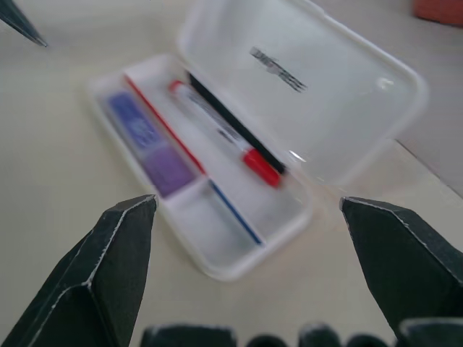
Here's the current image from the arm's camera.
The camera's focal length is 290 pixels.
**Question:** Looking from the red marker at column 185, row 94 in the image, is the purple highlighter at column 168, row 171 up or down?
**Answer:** down

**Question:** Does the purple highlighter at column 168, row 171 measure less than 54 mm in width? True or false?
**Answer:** true

